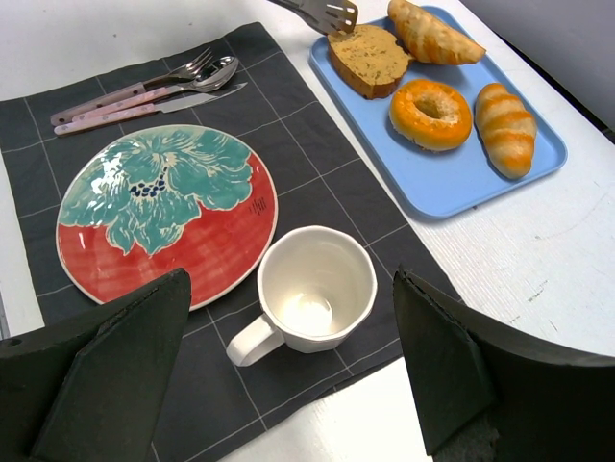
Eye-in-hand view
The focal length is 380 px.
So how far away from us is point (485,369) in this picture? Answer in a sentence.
Its depth is about 3.4 inches.
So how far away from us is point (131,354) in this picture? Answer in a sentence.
Its depth is about 3.5 inches.
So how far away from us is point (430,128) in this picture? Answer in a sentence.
Its depth is about 16.6 inches.
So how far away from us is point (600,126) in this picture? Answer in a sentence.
Its depth is about 20.1 inches.
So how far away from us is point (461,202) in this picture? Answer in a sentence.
Its depth is about 16.6 inches.
